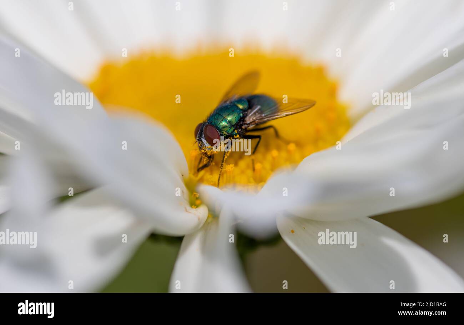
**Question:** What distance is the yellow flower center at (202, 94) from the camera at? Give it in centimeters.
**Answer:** The camera is 6.8cm from the yellow flower center at (202, 94).

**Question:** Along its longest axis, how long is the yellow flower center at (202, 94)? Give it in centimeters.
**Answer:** 2.1cm.

